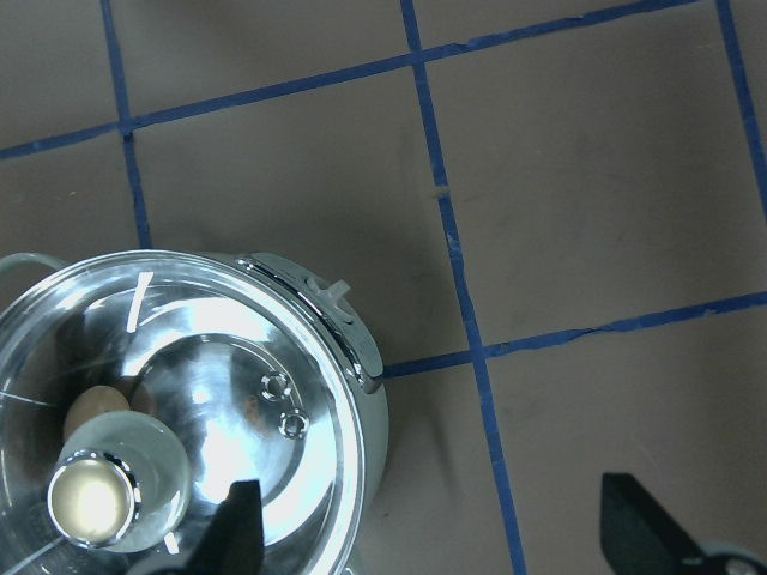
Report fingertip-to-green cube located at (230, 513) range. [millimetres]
can't see any green cube

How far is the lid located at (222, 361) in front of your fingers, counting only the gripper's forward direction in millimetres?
237

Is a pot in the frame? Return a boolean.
true

